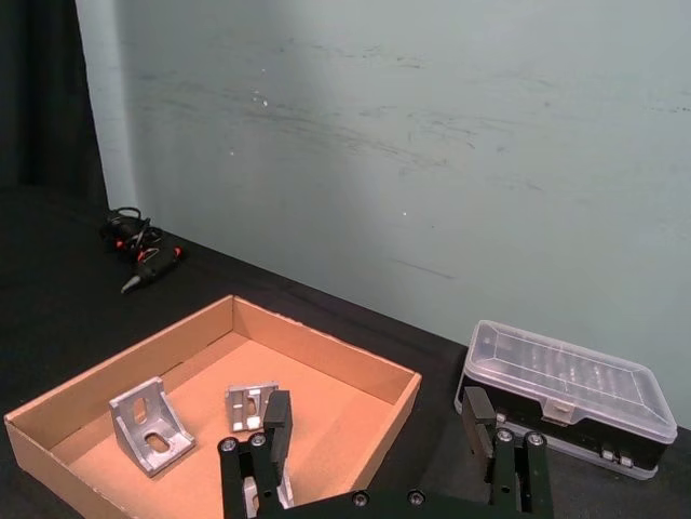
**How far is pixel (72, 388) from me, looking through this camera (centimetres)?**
28.5 cm

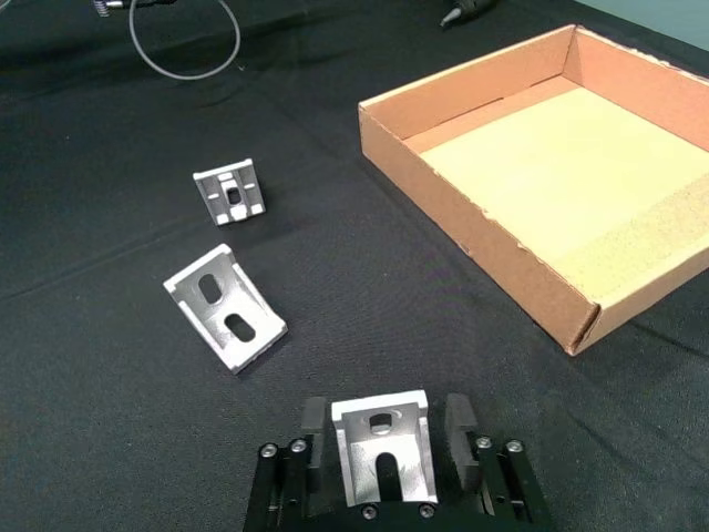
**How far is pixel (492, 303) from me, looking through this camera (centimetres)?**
23.4 cm

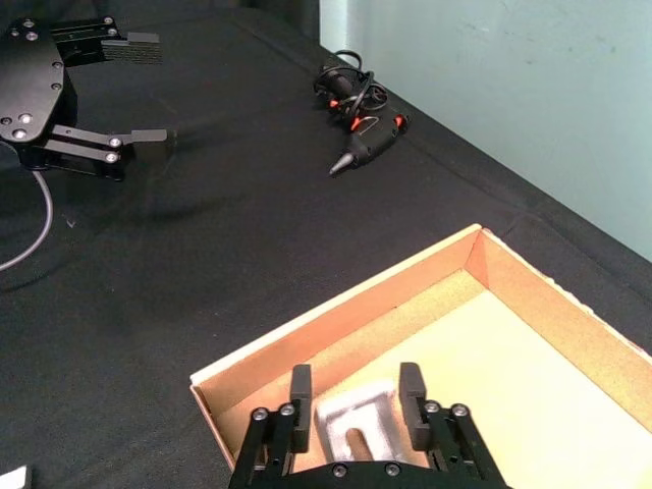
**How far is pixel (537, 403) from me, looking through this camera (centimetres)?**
22.5 cm

